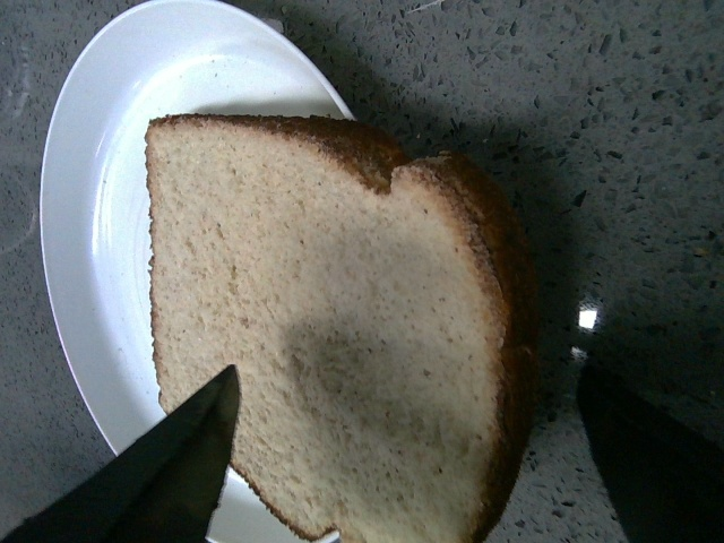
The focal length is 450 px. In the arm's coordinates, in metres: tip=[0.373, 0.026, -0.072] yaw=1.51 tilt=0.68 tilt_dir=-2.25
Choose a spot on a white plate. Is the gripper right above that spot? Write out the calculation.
White plate: pixel (172, 55)
Where the gripper would land: (397, 378)
Offset right in the picture: about -0.092 m
Offset up in the picture: about 0.087 m
Picture right, in the arm's axes = (cos(yaw), sin(yaw)) = (cos(1.51), sin(1.51)) = (0.061, 0.998)
Picture up, in the arm's axes = (-sin(yaw), cos(yaw)) = (-0.998, 0.061)
Move = offset right * picture right + offset up * picture up = -0.092 * (0.061, 0.998) + 0.087 * (-0.998, 0.061) = (-0.092, -0.087) m
Goal = tip + move = (0.373, 0.026) + (-0.092, -0.087) = (0.281, -0.061) m
Length of the move = sqrt((-0.092)^2 + (-0.087)^2) = 0.127 m
Lined up (within 0.02 m)? 0.127 >= 0.02, so no
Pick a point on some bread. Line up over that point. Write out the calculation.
Bread: pixel (358, 274)
Where the gripper would land: (397, 378)
Offset right in the picture: about -0.006 m
Offset up in the picture: about 0.024 m
Picture right, in the arm's axes = (cos(yaw), sin(yaw)) = (cos(1.51), sin(1.51)) = (0.061, 0.998)
Picture up, in the arm's axes = (-sin(yaw), cos(yaw)) = (-0.998, 0.061)
Move = offset right * picture right + offset up * picture up = -0.006 * (0.061, 0.998) + 0.024 * (-0.998, 0.061) = (-0.024, -0.005) m
Goal = tip + move = (0.373, 0.026) + (-0.024, -0.005) = (0.349, 0.021) m
Length of the move = sqrt((-0.024)^2 + (-0.005)^2) = 0.025 m
Lined up before the move (within 0.02 m)? 0.025 >= 0.02, so no
